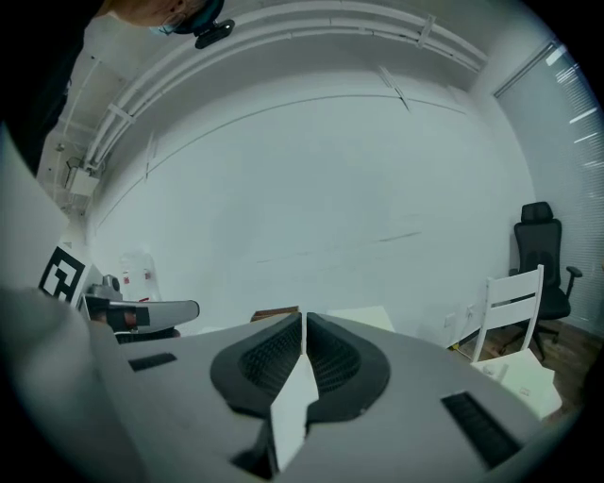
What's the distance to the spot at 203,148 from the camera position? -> 87.2 cm
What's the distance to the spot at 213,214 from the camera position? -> 85.6 cm
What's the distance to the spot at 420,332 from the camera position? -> 70.8 cm
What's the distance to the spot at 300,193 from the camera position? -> 79.4 cm
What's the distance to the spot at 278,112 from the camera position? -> 80.7 cm
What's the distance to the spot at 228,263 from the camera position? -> 84.5 cm
